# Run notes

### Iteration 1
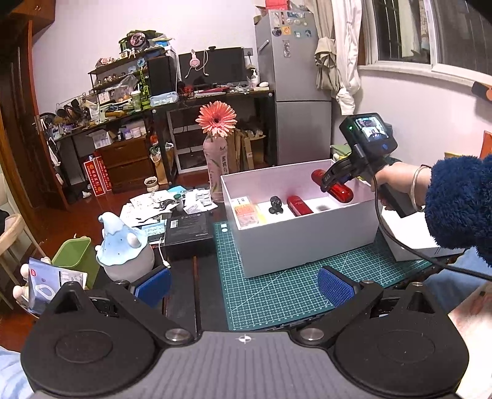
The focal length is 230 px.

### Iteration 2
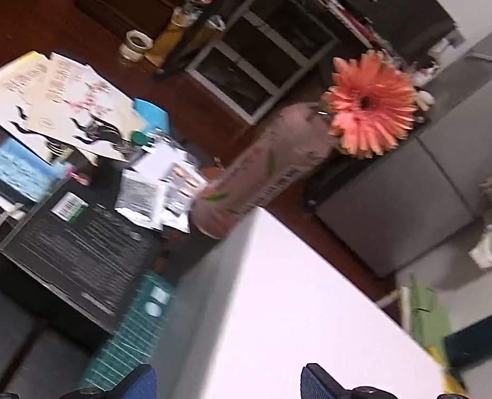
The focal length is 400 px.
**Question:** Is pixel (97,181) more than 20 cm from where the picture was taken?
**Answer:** Yes.

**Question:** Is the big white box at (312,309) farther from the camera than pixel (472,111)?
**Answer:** No.

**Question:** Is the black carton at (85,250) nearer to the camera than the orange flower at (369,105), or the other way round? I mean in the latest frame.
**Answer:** The black carton.

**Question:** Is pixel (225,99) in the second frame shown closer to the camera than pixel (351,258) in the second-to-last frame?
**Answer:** No.

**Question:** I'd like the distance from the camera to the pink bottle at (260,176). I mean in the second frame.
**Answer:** 39.4 cm.

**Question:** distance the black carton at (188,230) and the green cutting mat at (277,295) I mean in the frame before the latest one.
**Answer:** 22.1 cm.

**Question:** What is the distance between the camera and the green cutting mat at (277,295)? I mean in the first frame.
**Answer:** 36.0 cm.

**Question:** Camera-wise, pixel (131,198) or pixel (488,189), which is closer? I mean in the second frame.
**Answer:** Pixel (131,198).

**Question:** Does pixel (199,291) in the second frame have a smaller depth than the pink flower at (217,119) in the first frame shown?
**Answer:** Yes.

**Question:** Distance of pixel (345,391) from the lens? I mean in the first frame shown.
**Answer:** 3.6 cm.

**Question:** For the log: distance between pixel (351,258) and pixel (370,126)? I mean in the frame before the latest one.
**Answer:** 24.7 cm.

